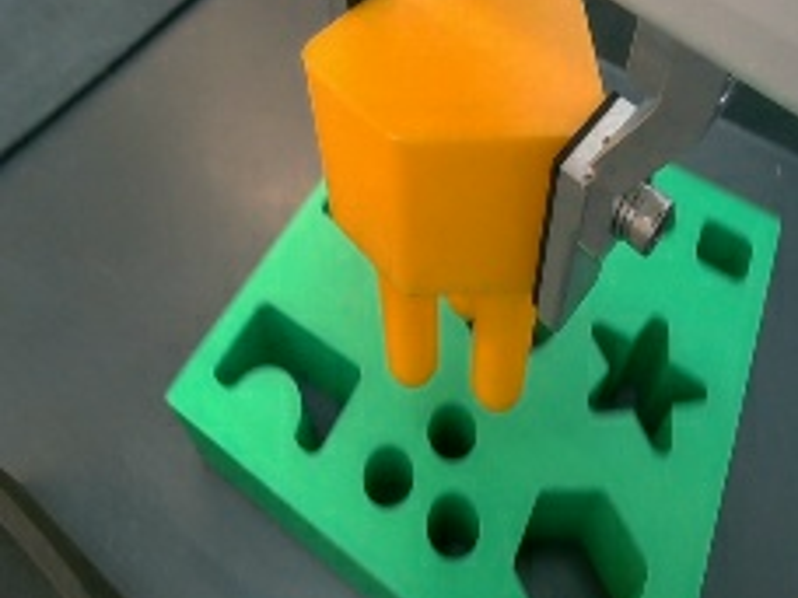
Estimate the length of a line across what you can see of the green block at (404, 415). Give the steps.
True size ≈ 24.4 cm
Opposite edges: (186, 367), (722, 486)
Size in pixels = √((722 - 186)² + (486 - 367)²) = 549 px
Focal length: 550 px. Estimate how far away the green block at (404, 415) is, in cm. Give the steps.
Depth = focal length × true size / size in pixels = 550 × 24.4 / 549 = 24.4 cm
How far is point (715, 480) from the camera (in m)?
0.233
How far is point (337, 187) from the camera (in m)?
0.143
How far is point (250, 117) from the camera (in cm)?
40.5
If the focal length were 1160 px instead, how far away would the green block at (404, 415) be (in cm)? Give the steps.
Depth = focal length × true size / size in pixels = 1160 × 24.4 / 549 = 51.6 cm
